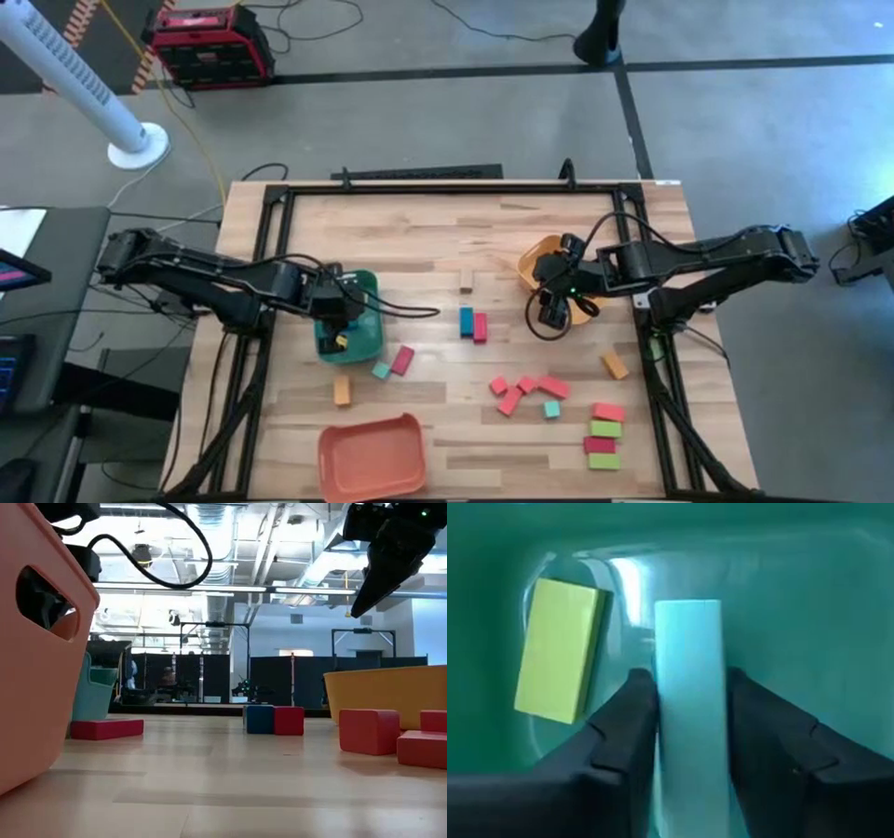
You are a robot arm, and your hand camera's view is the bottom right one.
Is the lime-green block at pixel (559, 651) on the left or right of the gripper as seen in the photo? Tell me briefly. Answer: Should be left.
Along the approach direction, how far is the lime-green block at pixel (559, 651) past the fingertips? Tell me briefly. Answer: Estimated 6.6 cm.
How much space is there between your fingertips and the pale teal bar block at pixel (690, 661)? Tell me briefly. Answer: My estimate: 1.9 cm.
